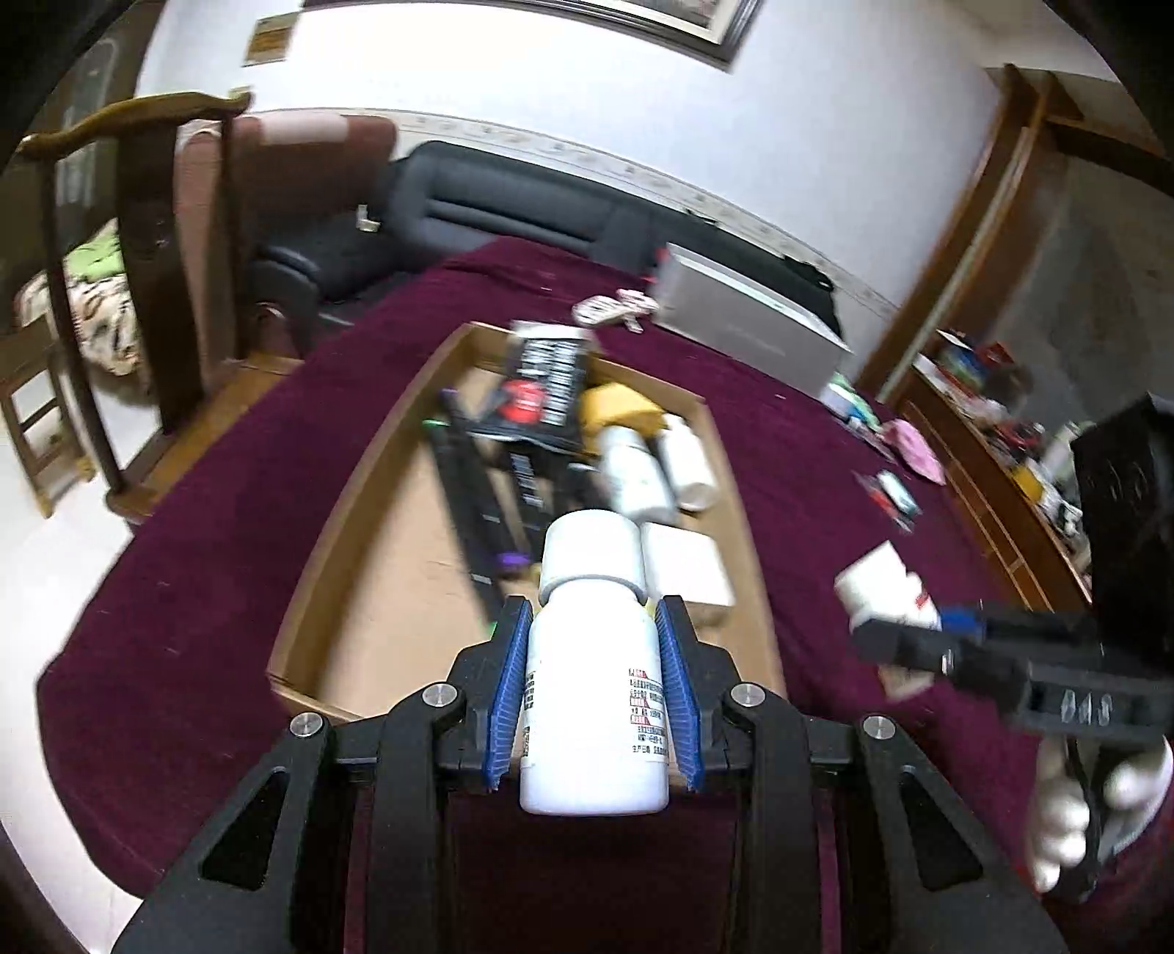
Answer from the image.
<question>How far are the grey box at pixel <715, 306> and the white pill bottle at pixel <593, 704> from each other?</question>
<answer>around 56.1 cm</answer>
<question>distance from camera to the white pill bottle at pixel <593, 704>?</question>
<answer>around 8.5 cm</answer>
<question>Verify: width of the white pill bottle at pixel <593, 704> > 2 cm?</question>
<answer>yes</answer>
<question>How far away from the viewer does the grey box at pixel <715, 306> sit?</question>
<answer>around 53.6 cm</answer>
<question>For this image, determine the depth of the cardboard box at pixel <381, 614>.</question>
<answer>around 17.4 cm</answer>
